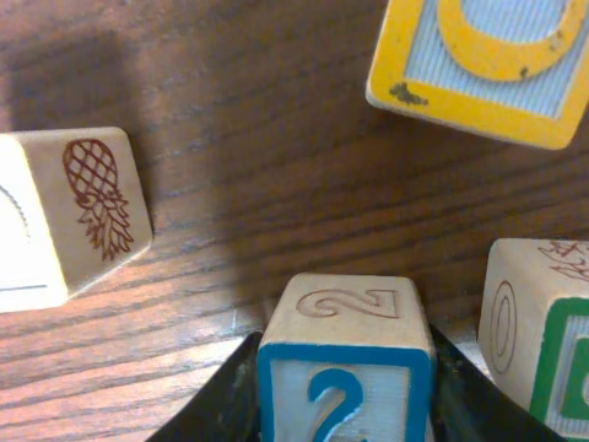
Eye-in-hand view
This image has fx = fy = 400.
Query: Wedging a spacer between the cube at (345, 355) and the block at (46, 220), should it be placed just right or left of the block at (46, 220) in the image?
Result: right
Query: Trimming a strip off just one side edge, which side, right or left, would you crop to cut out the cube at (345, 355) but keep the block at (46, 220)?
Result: right
